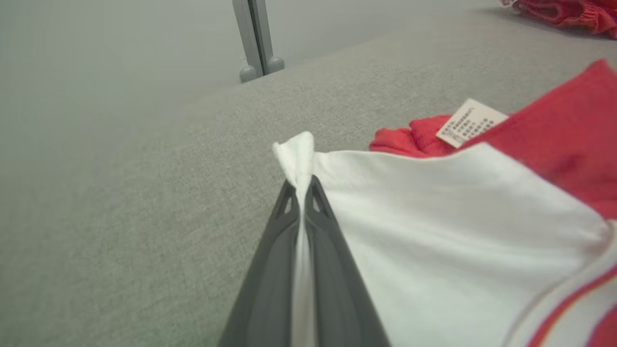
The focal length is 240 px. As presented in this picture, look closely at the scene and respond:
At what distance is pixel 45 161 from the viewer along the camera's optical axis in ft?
0.66

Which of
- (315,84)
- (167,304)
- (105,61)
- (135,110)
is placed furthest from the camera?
(135,110)

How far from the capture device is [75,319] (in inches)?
4.34

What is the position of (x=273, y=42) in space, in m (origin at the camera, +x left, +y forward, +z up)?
(0.073, 0.507, 0.275)

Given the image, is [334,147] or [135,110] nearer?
[334,147]

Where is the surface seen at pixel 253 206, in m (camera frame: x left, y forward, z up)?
(0.032, 0.142, -0.023)

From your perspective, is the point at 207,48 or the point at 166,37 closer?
the point at 166,37

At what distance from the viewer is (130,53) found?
0.39 metres

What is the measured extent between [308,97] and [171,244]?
158mm

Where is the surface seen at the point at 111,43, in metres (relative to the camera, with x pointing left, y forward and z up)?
(0.321, 0.371, 0.207)

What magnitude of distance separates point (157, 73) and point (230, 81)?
13.9 cm

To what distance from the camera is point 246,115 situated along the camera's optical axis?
209 millimetres

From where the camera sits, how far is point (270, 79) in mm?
255

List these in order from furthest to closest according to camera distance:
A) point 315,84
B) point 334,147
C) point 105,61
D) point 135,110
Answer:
point 135,110, point 105,61, point 315,84, point 334,147

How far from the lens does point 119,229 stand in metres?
0.14

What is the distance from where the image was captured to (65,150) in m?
0.21

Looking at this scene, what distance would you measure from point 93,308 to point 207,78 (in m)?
0.47

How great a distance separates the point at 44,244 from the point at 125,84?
38.6 cm

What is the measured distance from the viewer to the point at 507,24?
0.30 metres

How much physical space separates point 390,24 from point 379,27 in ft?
0.13

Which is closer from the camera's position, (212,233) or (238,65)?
(212,233)

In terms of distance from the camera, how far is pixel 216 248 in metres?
0.13

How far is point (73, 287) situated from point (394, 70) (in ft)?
0.96
